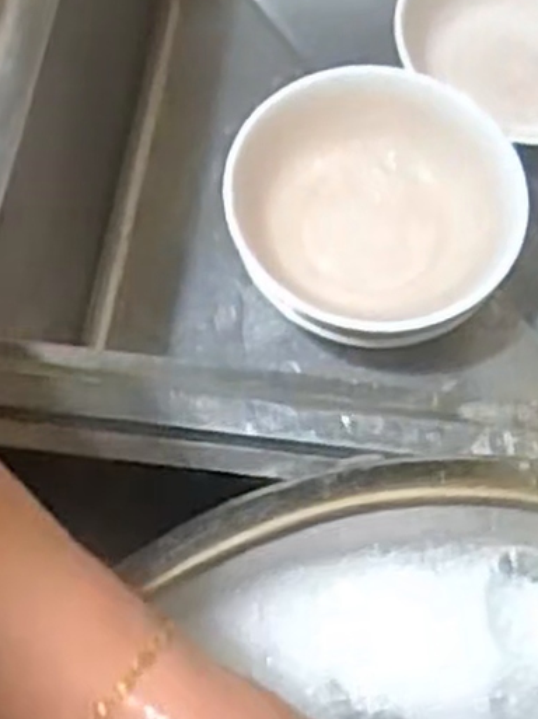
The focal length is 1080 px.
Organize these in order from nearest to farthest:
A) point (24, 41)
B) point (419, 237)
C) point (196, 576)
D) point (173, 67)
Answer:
point (196, 576)
point (24, 41)
point (419, 237)
point (173, 67)

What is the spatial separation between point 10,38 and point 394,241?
28.6 cm

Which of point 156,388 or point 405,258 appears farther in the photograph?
point 405,258

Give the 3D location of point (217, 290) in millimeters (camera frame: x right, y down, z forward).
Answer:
(-35, -48, 755)

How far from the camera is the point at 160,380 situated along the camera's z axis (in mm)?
503

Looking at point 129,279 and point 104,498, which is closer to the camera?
point 104,498

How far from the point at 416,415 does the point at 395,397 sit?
0.55 inches

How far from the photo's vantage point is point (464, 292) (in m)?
0.659

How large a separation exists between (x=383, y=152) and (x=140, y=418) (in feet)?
1.024

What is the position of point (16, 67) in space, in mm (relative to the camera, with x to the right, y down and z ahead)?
(-137, -157, 573)

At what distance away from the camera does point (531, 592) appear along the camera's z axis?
463 mm

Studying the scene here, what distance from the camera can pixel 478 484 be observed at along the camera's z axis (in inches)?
17.25

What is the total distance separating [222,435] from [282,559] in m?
0.068

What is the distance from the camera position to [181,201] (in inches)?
30.53

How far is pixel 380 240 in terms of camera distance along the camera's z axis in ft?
2.380

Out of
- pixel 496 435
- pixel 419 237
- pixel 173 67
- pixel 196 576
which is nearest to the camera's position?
pixel 196 576

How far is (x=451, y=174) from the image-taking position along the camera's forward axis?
711mm

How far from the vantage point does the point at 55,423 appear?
0.501 metres

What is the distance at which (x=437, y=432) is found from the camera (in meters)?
0.492

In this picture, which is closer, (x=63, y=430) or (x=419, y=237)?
(x=63, y=430)

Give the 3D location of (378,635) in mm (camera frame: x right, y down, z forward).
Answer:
(44, 107, 455)

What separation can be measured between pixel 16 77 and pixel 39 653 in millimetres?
337

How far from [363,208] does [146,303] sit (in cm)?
16.2
